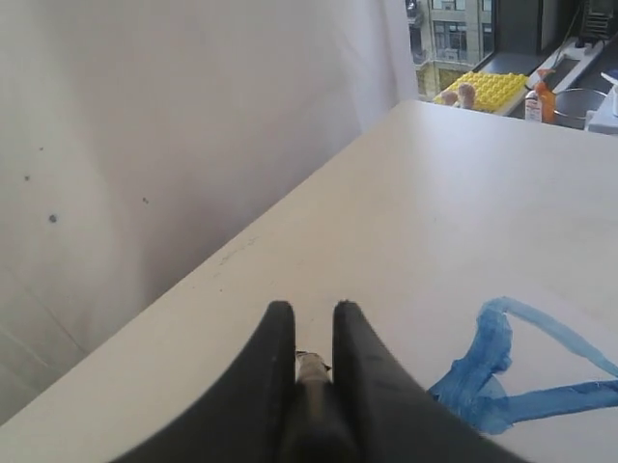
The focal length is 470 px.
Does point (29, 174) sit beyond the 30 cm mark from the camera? yes
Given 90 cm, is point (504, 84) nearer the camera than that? no
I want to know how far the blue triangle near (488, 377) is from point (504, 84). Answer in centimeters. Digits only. 188.4
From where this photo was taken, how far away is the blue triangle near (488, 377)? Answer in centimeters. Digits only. 46.8
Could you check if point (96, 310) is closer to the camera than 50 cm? no
